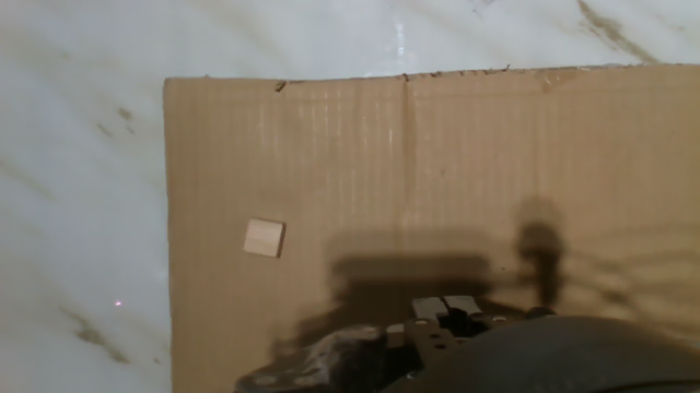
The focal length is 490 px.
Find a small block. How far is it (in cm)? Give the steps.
Location: (266, 230)
Endpoints: (260, 255), (267, 220)
Size in the image = √((267 - 260)² + (255 - 220)²) = 36 px
Real size ≈ 2.2 cm
Distance from the camera = focal length × real size / size in the image = 490 × 2.2 / 36 = 29.9 cm
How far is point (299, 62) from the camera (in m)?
0.31
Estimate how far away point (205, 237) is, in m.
0.31
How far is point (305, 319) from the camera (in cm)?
30.8
